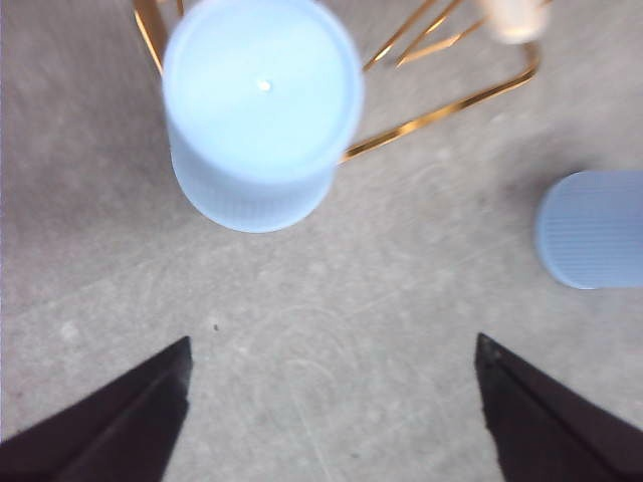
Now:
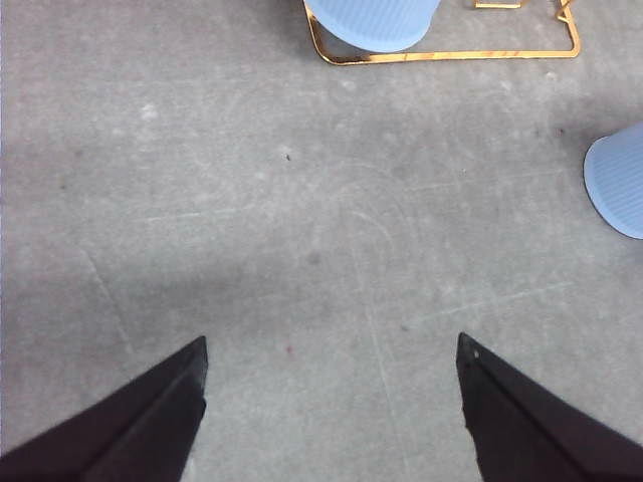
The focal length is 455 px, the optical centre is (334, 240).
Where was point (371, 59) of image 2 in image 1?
hidden
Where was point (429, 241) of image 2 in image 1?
[371, 364]
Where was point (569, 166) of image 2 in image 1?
[518, 230]
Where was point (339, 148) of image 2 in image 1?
[265, 299]
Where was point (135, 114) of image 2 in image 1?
[57, 338]
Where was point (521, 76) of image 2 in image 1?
[462, 135]
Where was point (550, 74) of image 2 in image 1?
[497, 118]
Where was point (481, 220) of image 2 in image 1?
[423, 325]
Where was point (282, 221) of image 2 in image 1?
[223, 394]
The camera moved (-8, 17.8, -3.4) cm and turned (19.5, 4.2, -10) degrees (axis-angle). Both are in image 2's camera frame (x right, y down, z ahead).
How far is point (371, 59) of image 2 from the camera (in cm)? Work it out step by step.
In image 1: hidden, so can't triangulate
Depth by eye ≈ 31.4 cm
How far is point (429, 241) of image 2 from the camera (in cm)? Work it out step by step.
In image 1: (371, 364)
Lens distortion: small
With the camera's turn undone = (371, 364) rotated by (-19.5, -4.2, 10) degrees = (300, 557)
Parallax in y = 557 − 241 = 316 px
Pixels from centre = 557 − 240 = 317 px
Depth = (focal length × move down − pixels from centre × move ahead) ÷ parallax = (455 × 17.8 − 317 × (-3.4)) ÷ 316 = (8099 − (-1077.8)) ÷ 316 = 9176.8 ÷ 316 = 29.0 cm
